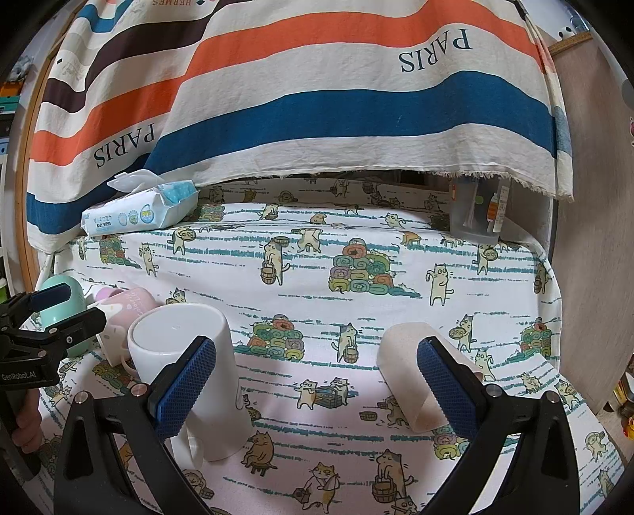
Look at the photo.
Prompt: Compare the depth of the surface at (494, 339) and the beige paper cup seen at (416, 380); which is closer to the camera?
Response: beige paper cup seen at (416, 380)

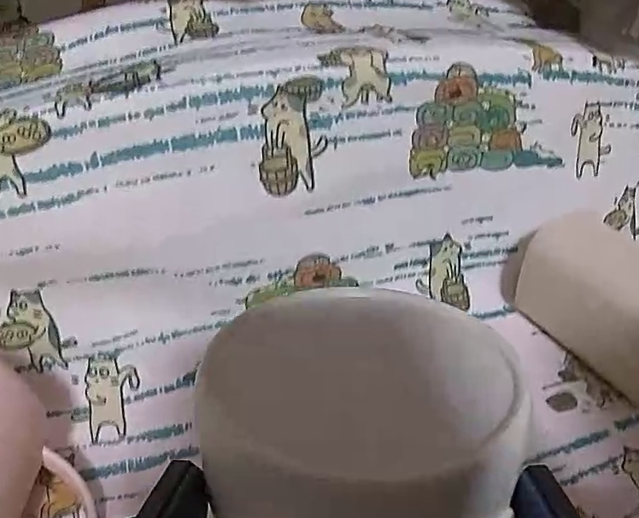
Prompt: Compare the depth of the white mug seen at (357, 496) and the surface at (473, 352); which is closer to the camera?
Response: white mug seen at (357, 496)

